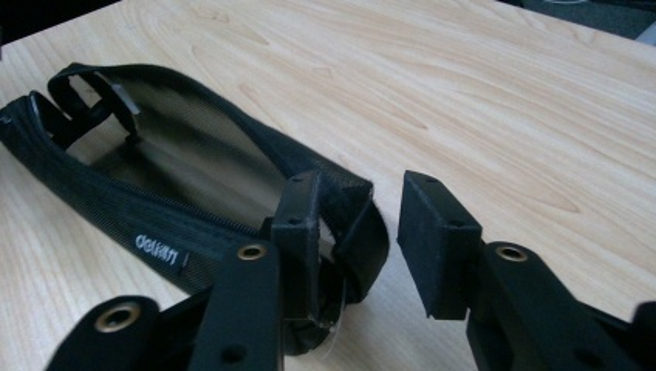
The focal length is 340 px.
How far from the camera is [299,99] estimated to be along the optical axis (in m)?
0.258

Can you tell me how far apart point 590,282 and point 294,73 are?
0.787 feet

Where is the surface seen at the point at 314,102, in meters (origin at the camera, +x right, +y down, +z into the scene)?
(-0.010, -0.062, 0.254)

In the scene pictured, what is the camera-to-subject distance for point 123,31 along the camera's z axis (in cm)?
36.0

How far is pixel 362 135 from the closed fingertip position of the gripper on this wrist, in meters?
0.124

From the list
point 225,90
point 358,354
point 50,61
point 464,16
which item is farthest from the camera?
point 50,61

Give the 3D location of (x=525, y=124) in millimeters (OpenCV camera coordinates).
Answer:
(131, -40, 221)

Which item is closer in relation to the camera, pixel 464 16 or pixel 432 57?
pixel 432 57

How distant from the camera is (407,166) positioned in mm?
209

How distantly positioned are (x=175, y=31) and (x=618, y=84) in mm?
391

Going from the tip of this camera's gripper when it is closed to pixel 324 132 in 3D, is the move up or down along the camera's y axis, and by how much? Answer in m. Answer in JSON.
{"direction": "up", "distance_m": 0.043}

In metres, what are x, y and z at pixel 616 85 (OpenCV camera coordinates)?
(0.204, -0.070, 0.236)

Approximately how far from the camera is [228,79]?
284 mm

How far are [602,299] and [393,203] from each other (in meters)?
0.104

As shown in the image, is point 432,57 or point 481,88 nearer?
point 481,88

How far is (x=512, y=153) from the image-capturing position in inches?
8.14

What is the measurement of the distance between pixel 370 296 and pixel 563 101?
0.194m

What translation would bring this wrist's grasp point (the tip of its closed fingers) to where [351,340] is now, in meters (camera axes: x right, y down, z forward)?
(0.002, 0.063, 0.037)

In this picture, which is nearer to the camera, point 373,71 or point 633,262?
point 633,262

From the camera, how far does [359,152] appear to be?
0.219 m

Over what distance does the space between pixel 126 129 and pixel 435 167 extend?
206 millimetres

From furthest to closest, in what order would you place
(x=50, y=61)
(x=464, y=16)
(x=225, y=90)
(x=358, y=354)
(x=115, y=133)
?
(x=50, y=61) → (x=464, y=16) → (x=225, y=90) → (x=115, y=133) → (x=358, y=354)

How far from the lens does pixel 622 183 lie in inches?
7.34

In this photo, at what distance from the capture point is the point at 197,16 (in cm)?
36.5

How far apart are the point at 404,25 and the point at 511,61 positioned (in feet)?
0.333

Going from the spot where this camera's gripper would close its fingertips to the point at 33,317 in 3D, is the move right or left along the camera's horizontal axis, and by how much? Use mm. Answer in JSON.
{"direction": "left", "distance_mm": 158}

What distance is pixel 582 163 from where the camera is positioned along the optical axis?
0.197 m
